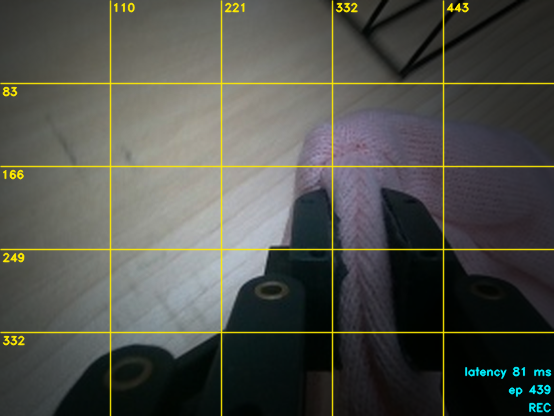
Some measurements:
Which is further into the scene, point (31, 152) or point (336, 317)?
point (31, 152)
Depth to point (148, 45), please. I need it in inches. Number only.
8.5
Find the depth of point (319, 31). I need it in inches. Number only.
8.9
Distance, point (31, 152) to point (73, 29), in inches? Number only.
2.7
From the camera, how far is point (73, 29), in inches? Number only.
8.5
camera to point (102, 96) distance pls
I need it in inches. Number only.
8.1
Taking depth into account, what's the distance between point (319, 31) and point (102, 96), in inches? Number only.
4.6
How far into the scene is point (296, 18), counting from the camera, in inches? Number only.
9.0
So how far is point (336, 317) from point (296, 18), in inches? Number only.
7.6
